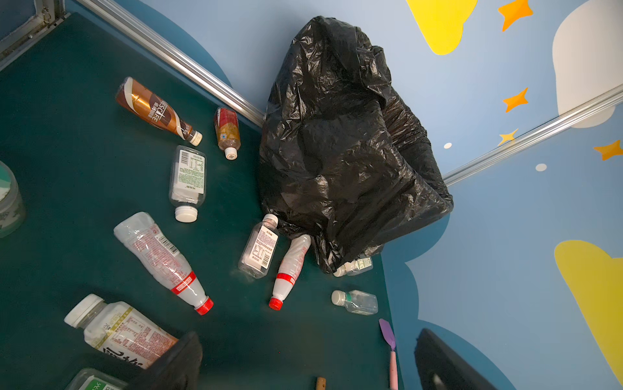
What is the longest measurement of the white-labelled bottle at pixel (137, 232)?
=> 7.9 inches
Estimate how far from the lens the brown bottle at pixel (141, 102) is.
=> 17.2 inches
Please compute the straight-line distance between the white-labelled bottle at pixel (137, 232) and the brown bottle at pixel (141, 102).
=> 10.2 inches
